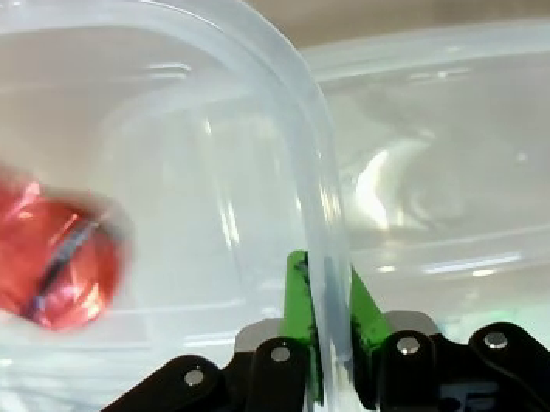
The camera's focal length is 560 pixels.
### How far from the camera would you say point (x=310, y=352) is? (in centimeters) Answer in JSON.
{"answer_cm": 12.1}

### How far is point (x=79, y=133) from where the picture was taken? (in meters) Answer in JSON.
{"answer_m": 0.316}

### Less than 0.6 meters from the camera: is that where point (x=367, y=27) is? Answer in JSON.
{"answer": true}

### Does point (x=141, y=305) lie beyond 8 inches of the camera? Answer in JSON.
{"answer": true}

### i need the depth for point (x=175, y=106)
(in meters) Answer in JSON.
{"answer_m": 0.303}

